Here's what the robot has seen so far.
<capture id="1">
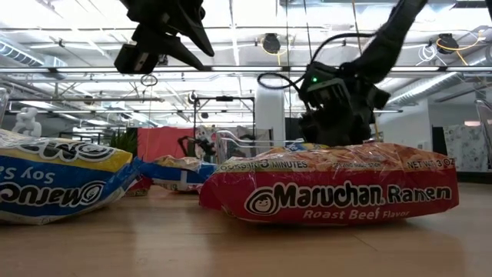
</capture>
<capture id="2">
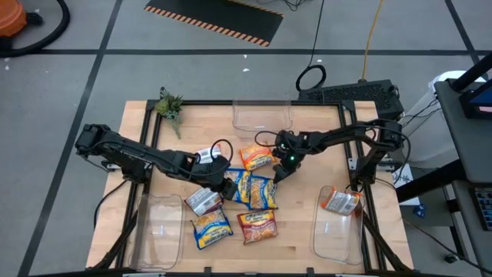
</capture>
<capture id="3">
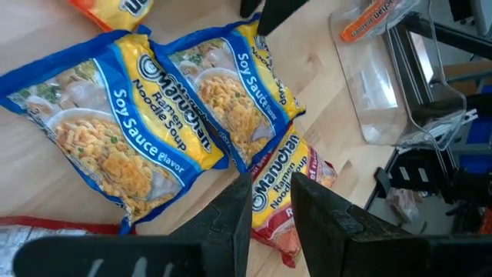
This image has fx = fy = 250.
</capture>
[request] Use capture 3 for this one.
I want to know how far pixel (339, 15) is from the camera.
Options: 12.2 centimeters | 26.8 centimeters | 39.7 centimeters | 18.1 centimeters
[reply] 39.7 centimeters
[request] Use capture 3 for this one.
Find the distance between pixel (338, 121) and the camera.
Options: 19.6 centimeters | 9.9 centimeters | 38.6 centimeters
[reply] 38.6 centimeters
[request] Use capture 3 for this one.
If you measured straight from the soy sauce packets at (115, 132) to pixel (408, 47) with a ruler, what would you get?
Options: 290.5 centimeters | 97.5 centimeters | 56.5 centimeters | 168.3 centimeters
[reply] 56.5 centimeters
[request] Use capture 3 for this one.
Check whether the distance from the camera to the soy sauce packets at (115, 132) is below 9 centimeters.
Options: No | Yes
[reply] No
